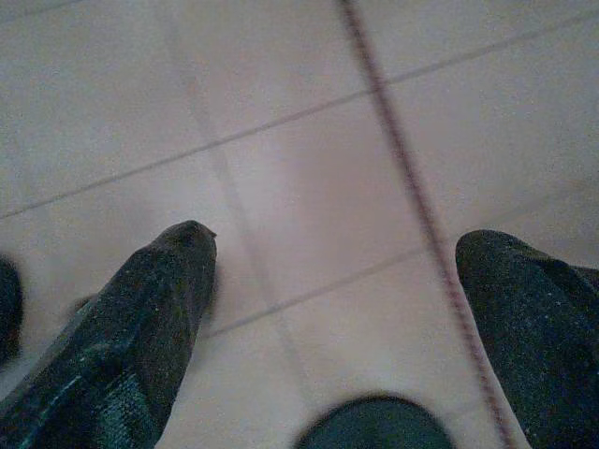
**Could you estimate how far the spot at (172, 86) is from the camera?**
0.624 metres.

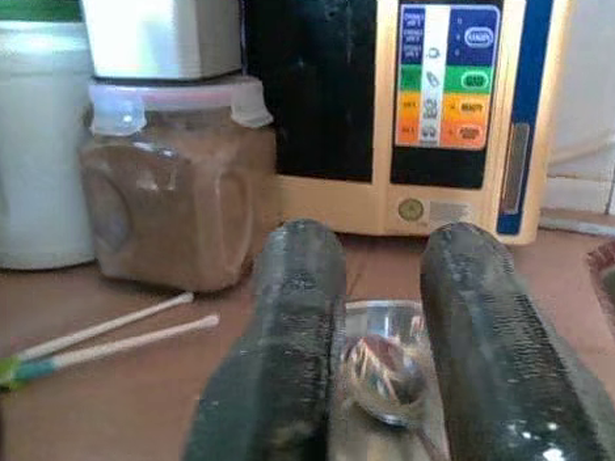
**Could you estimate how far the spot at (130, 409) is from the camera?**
0.277 metres.

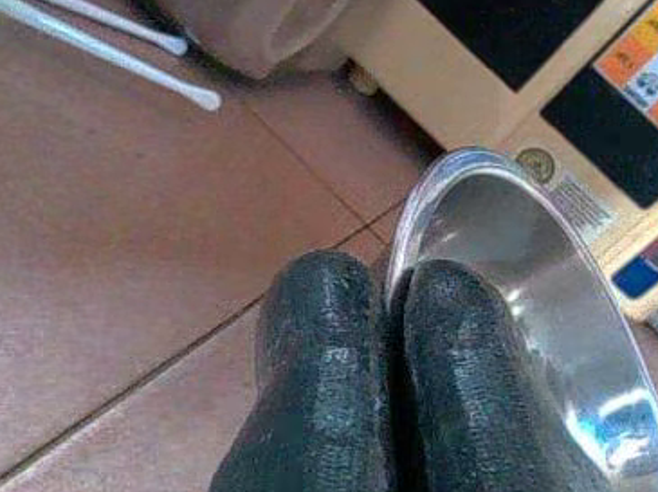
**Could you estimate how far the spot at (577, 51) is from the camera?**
0.336 metres.

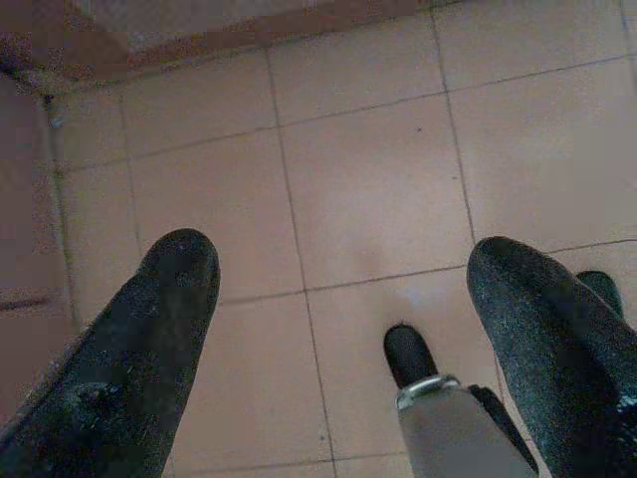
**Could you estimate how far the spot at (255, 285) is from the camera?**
0.690 metres.

